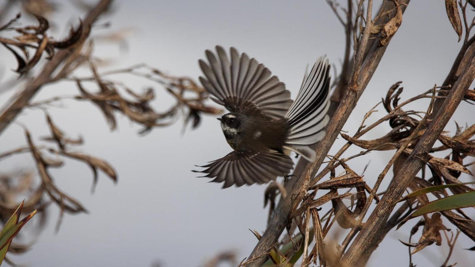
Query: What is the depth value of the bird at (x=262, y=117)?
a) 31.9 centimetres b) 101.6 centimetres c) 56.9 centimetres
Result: c
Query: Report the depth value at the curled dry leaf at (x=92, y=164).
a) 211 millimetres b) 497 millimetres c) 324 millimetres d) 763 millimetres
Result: d
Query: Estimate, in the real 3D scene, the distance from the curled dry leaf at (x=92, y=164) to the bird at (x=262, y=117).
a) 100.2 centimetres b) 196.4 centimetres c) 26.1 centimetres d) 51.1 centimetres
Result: c
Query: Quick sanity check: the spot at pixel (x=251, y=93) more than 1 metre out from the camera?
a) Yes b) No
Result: b
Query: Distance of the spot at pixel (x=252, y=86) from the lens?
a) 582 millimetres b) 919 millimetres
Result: a
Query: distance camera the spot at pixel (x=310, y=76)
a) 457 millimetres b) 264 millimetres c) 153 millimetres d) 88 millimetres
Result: a
